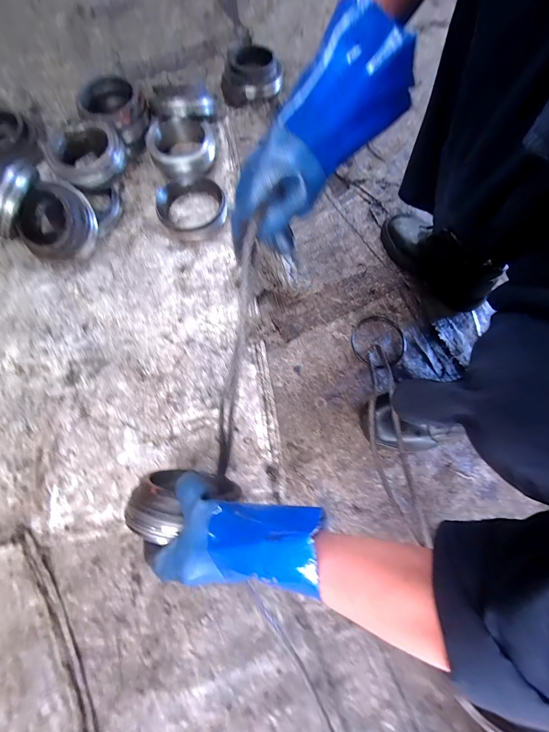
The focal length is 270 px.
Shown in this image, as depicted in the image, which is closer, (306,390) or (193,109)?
(306,390)

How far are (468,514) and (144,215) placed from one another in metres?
0.90

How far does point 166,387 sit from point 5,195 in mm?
490

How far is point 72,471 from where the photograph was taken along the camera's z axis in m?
0.47

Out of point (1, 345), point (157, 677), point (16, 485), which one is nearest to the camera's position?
point (157, 677)

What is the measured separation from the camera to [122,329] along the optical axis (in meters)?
0.56

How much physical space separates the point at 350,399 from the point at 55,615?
0.58 meters

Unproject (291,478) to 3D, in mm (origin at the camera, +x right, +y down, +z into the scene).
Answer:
(30, 199, 486)

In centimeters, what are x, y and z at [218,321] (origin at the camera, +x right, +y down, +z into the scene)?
(-11.7, -9.2, 56.6)

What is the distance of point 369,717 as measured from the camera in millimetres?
395

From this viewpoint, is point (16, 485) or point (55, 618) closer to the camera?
point (55, 618)

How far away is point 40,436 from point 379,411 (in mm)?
602

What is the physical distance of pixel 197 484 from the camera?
1.104 feet

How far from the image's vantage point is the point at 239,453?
49.4 cm

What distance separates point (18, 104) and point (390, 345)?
1263mm

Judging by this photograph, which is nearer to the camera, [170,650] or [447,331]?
[170,650]

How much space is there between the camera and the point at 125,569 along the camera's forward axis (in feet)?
1.45

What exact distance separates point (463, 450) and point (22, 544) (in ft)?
2.53

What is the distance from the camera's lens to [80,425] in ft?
1.63

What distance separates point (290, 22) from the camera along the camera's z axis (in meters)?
0.82

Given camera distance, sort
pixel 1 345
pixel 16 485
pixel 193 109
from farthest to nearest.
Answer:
pixel 193 109 > pixel 1 345 > pixel 16 485

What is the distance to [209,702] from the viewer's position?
1.297 ft

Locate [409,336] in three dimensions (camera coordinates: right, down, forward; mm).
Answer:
(279, -62, 567)
